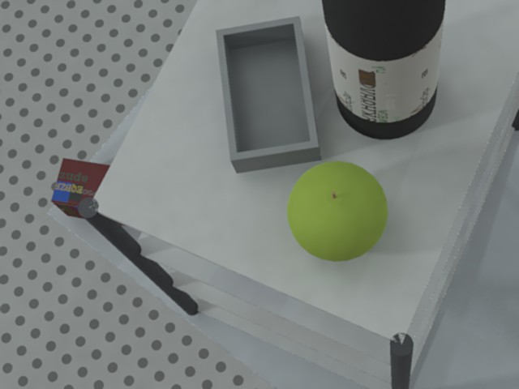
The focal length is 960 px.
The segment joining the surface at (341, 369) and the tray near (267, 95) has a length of 49.1 cm.
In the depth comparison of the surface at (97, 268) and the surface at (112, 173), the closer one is the surface at (112, 173).
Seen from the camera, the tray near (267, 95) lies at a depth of 85.4 cm.
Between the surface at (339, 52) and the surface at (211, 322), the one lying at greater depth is the surface at (211, 322).
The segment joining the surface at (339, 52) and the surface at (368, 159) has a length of 14.7 cm.
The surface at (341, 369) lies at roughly 122.0 cm from the camera.
